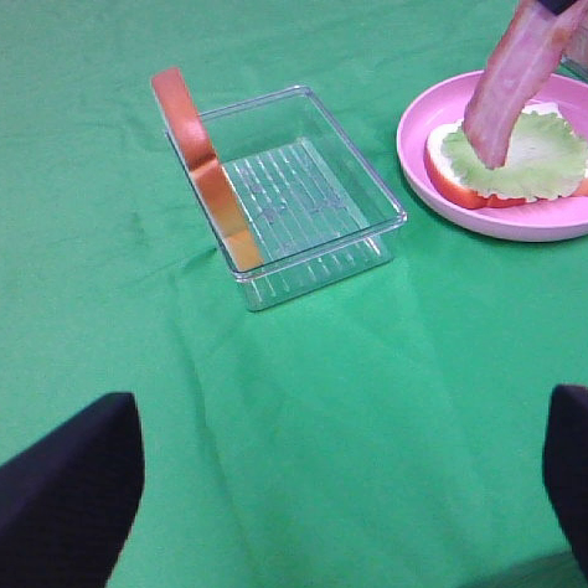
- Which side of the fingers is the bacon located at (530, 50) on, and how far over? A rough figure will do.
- Right: 13 cm.
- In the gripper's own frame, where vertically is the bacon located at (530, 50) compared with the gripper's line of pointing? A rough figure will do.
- Up: 6 cm.
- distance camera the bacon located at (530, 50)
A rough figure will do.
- About 41 cm.
